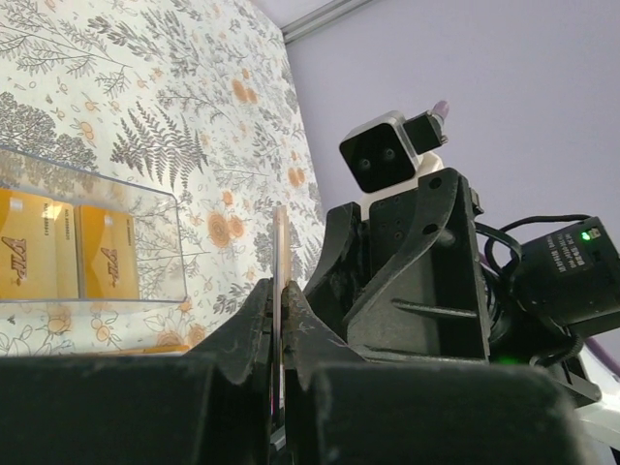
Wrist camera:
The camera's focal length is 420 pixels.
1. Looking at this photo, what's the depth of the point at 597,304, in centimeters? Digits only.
23.3
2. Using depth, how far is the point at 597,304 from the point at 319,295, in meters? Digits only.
0.153
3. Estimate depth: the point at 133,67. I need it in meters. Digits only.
0.442
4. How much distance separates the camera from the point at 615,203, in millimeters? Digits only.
688
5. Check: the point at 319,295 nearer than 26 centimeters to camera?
yes
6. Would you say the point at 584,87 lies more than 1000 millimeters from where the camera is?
no
